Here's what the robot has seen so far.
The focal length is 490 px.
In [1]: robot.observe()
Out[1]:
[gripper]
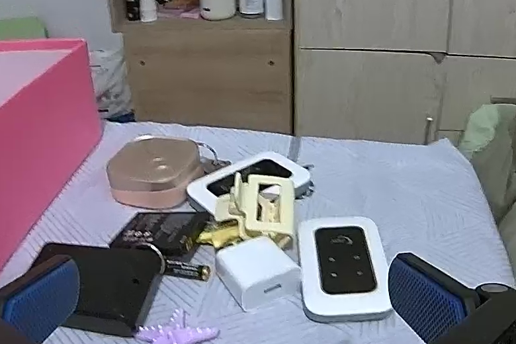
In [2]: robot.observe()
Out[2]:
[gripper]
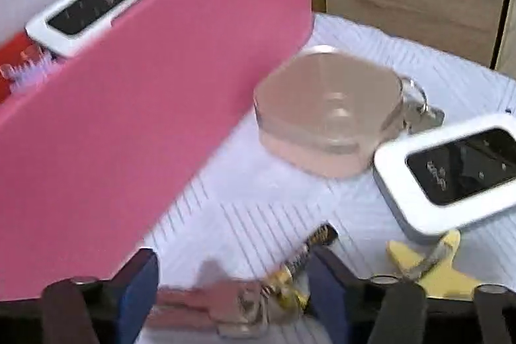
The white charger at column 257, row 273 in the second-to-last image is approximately five centimetres in width.
